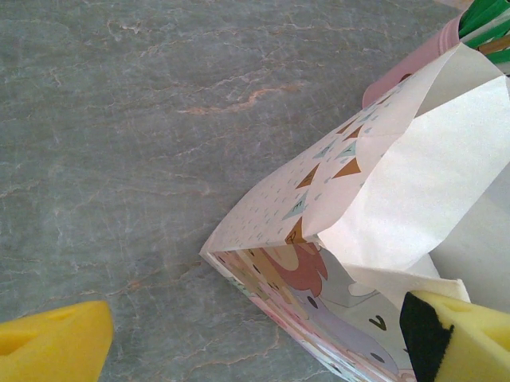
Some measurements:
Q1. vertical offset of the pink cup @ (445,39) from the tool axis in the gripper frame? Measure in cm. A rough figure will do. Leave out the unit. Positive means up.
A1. 7

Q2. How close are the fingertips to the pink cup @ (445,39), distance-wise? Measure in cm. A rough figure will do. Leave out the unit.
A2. 37

